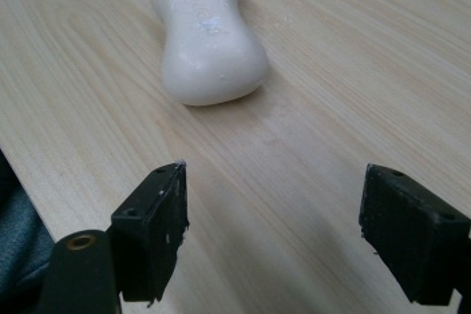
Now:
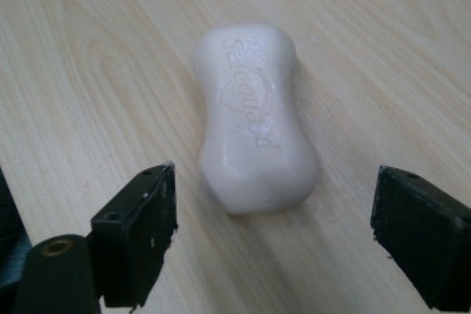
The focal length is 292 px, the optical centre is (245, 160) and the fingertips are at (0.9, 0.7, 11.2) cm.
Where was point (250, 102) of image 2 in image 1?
[199, 6]
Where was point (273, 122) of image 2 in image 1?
[221, 16]
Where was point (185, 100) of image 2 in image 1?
[148, 37]
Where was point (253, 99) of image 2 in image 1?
[202, 4]
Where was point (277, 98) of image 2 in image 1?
[223, 1]
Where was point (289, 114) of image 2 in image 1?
[235, 12]
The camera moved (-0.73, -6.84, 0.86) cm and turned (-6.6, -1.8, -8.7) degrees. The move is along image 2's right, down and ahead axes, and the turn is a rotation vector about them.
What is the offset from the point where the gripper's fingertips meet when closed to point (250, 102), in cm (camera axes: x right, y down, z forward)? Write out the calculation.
Match in image 1: (199, 6)
Lens distortion: small
With the camera's turn undone = (199, 6) rotated by (6.6, 1.8, 8.7) degrees = (233, -44)
Parallax in y = -44 - 102 = -146 px
Pixels from centre = -44 - 160 = -204 px
Depth = (focal length * move down - pixels from centre * move ahead) / parallax = (292 * (-6.84) - (-204) * 0.86) / (-146) = (-1997.28 - (-175.44)) / (-146) = -1821.84 / (-146) = 12.5 cm
Right of the camera = (x - centre x) * depth / focal length = (250 - 245) * 12.5 / 292 = 0.2 cm
Down from the camera = (y - centre y) * depth / focal length = (102 - 160) * 12.5 / 292 = -2.5 cm
From the fingertips = (right, down, depth) - fingertips = (0.2, -2.5, 12.5) - (0.9, 0.7, 11.2) = (-0.7, -3.2, 1.3) cm
If I closed now, would that point be between the fingertips? no
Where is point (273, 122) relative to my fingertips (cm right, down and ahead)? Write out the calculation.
Match in image 1: (221, 16)
Lens distortion: small
With the camera's turn undone = (221, 16) rotated by (6.6, 1.8, 8.7) degrees = (255, -30)
Parallax in y = -30 - 122 = -152 px
Pixels from centre = -30 - 160 = -190 px
Depth = (focal length * move down - pixels from centre * move ahead) / parallax = (292 * (-6.84) - (-190) * 0.86) / (-152) = (-1997.28 - (-163.4)) / (-152) = -1833.88 / (-152) = 12.1 cm
Right of the camera = (x - centre x) * depth / focal length = (273 - 245) * 12.1 / 292 = 1.2 cm
Down from the camera = (y - centre y) * depth / focal length = (122 - 160) * 12.1 / 292 = -1.6 cm
From the fingertips = (right, down, depth) - fingertips = (1.2, -1.6, 12.1) - (0.9, 0.7, 11.2) = (0.3, -2.3, 0.9) cm
If I closed now, would that point be between the fingertips? no
